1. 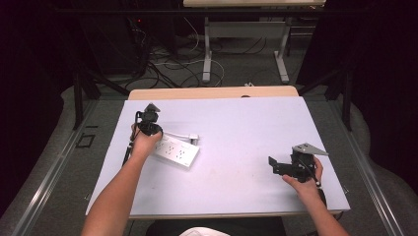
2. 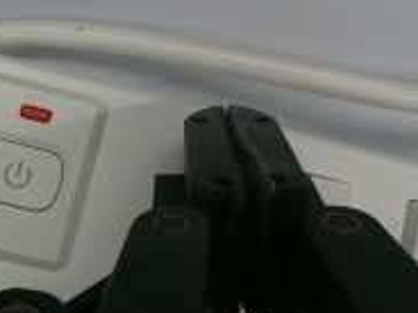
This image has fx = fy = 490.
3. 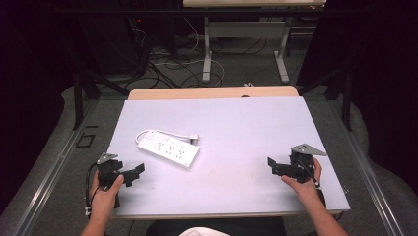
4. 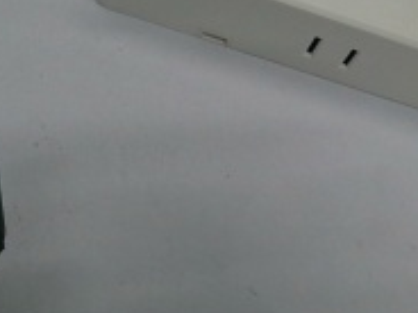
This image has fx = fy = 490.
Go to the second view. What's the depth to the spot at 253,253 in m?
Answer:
0.080 m
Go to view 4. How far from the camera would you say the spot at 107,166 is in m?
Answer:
0.130 m
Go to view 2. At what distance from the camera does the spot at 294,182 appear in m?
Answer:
0.077 m
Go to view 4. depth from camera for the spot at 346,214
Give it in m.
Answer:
0.143 m
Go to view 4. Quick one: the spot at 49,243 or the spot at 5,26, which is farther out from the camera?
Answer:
the spot at 5,26
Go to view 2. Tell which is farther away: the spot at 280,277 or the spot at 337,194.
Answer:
the spot at 337,194
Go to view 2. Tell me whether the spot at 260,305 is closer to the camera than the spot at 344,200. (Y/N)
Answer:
Y
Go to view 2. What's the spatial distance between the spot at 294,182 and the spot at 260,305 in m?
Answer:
0.021 m
